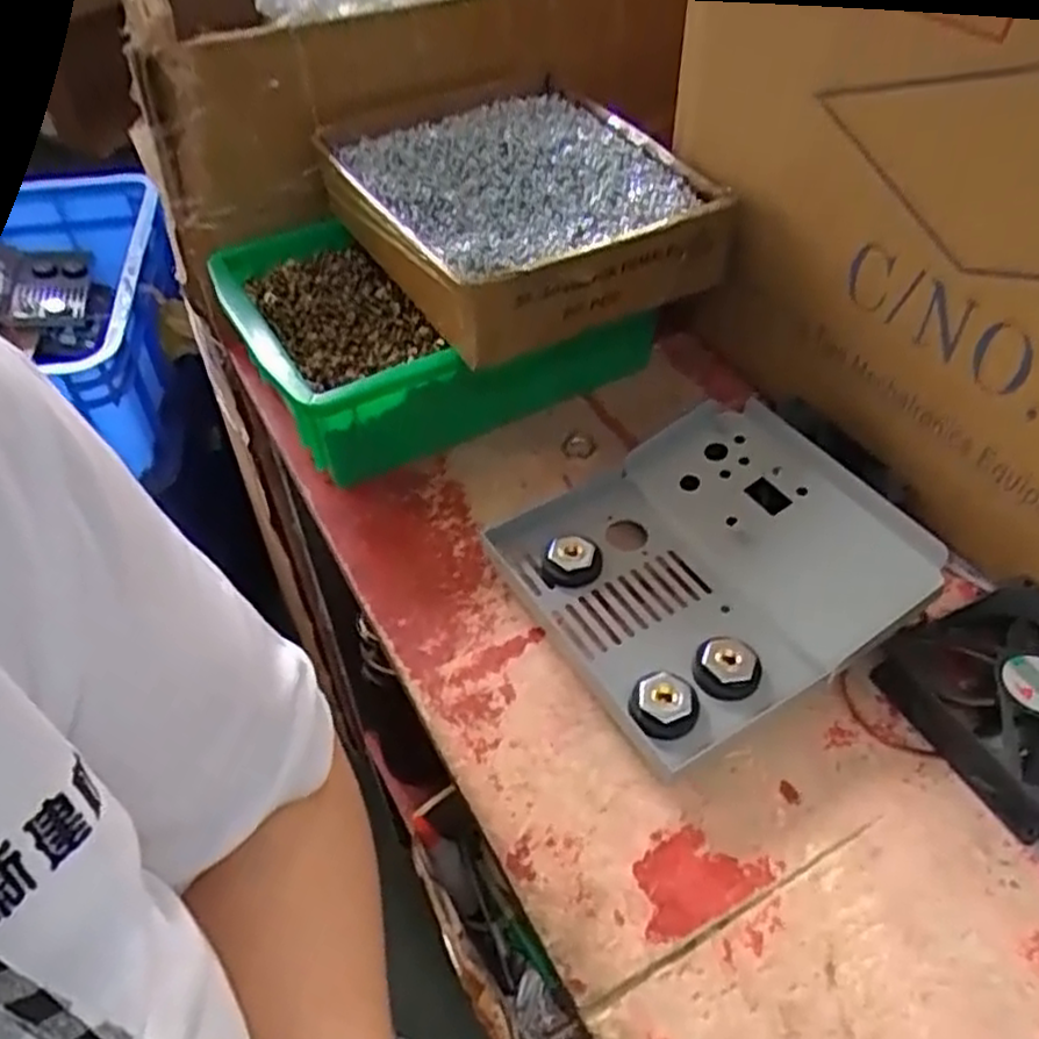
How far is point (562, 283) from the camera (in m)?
0.476
